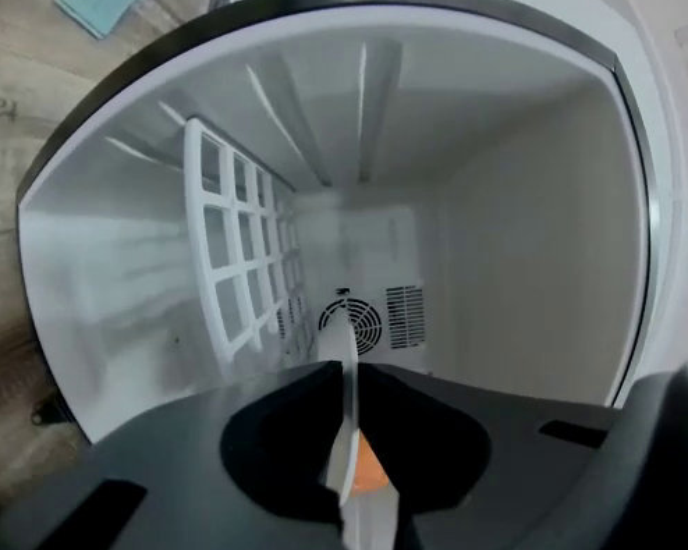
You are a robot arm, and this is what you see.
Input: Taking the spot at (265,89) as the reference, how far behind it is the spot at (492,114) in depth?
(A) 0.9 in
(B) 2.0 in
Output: A
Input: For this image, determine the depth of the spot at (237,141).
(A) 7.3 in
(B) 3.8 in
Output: B
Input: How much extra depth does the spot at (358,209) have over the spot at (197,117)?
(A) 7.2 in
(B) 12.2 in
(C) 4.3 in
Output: A
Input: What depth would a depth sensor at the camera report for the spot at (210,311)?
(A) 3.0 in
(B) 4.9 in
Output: A
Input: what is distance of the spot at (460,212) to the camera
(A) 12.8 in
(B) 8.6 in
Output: B
